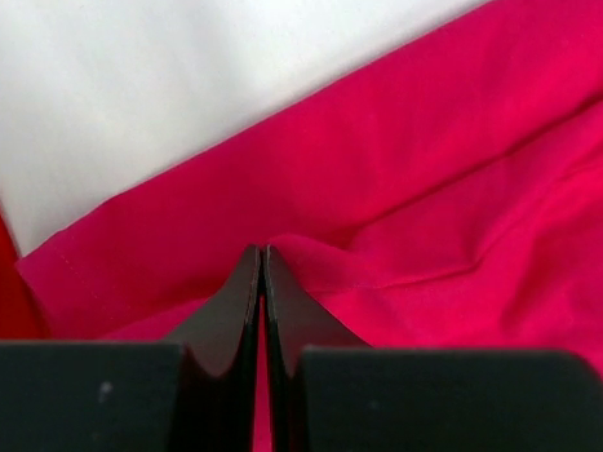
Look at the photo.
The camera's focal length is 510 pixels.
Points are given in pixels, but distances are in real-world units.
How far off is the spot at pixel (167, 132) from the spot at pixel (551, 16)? Approx. 13.2 centimeters.
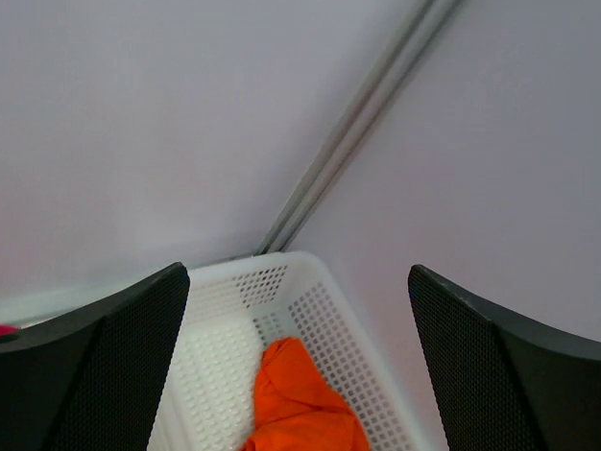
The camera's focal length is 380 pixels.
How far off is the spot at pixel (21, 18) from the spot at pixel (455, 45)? Approx. 34.3 centimeters.
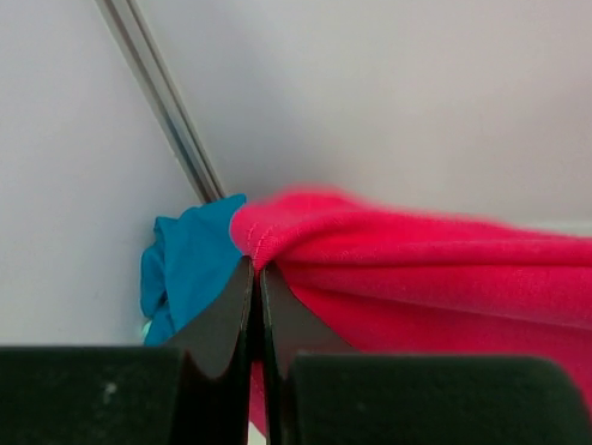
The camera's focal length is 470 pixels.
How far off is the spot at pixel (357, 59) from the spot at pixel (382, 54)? Approx. 2.7 centimeters.
